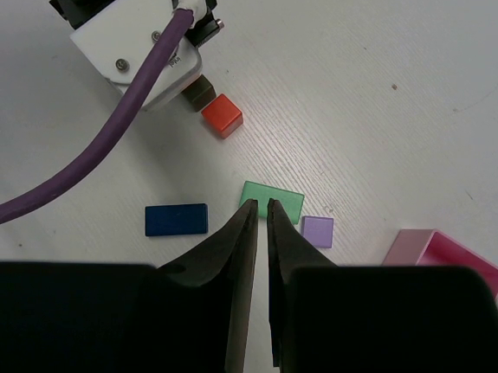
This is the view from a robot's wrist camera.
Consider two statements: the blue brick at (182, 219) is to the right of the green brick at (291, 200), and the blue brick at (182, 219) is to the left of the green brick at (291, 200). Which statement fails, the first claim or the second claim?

The first claim.

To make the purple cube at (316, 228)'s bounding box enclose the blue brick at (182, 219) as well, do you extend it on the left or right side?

Left.

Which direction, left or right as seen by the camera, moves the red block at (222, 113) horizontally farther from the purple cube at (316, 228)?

Left.

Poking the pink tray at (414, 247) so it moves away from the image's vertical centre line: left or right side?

Left.

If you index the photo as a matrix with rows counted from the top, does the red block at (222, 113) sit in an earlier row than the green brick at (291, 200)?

Yes.

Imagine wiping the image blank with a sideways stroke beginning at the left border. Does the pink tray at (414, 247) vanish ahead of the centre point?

No.

